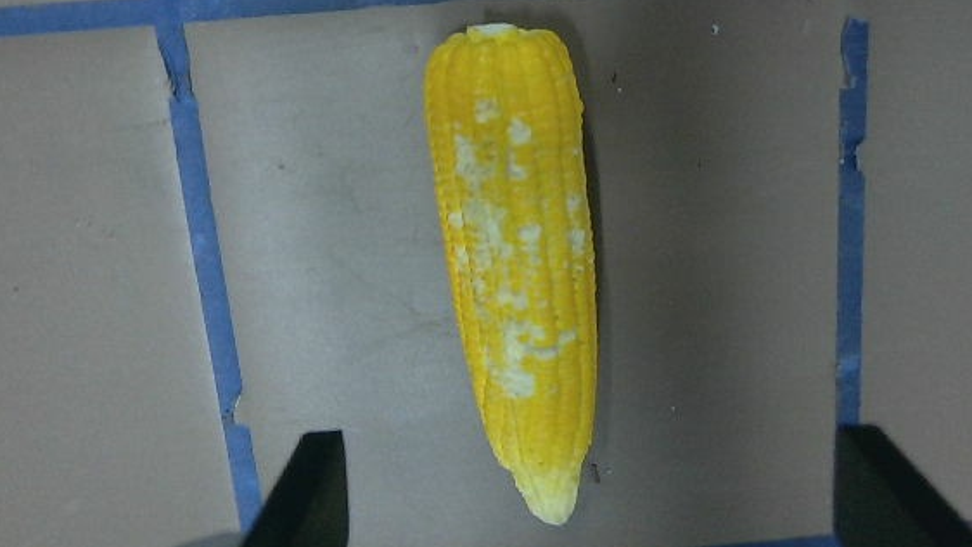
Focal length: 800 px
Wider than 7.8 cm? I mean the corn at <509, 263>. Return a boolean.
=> false
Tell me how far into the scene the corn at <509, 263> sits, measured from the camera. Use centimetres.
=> It's 24.7 cm away.
